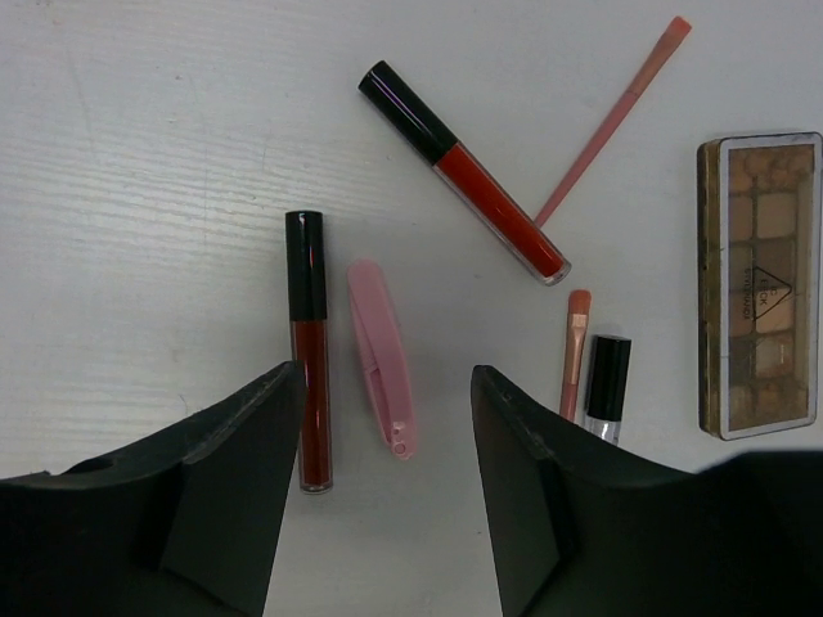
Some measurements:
Length of the straight line joining the dark-red stick near <307, 347> and the table near <154, 154>? Tell me briefly. Answer: Around 3.3 inches.
Can you estimate how wide the pink stick near <383, 357> actually is? Tell me briefly. Answer: Just about 0.6 inches.
Please tell me the depth of the table near <154, 154> as seen from the camera. Tell me briefly. Answer: 6.7 inches from the camera.
The pink stick near <383, 357> — how long is it? Tell me briefly. Answer: About 3.1 inches.
